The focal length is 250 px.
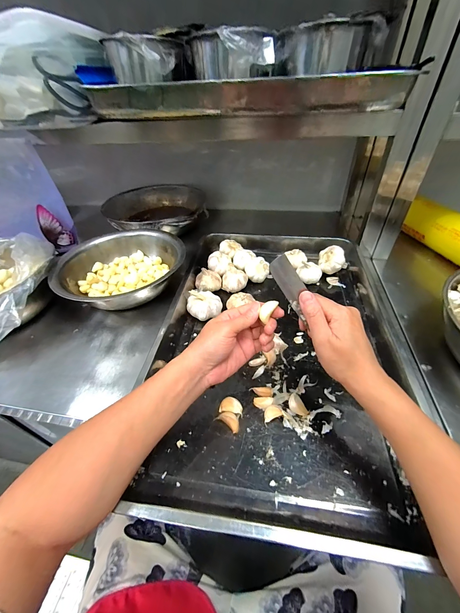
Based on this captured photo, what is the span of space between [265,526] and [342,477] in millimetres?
120

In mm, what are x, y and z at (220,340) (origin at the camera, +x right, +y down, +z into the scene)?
(-11, 40, 293)

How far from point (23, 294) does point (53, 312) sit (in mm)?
142

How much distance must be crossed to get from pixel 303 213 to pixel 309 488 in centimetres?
85.4

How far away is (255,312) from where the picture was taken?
1.037 feet

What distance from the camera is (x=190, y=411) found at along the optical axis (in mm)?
378

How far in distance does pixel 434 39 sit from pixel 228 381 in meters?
0.641

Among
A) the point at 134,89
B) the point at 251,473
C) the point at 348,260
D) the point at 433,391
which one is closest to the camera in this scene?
the point at 251,473

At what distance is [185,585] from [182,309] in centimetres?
51.8

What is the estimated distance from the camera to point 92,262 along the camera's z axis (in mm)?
622

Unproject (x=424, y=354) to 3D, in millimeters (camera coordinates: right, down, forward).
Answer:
(386, 95, 493)

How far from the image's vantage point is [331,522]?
0.905 feet

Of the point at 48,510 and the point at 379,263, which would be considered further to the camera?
the point at 379,263

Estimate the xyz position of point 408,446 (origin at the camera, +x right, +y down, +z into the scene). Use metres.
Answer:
(0.165, 0.129, 0.229)

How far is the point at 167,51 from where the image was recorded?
0.434 meters

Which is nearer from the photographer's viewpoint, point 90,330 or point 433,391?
point 433,391

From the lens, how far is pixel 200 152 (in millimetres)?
1182

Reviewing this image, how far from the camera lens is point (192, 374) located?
0.295 meters

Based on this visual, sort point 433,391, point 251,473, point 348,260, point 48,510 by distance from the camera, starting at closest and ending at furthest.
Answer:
point 48,510
point 251,473
point 433,391
point 348,260

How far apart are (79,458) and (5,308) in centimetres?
35.6

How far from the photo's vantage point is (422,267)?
667 millimetres

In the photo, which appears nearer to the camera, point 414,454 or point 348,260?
point 414,454

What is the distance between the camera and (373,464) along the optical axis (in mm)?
314
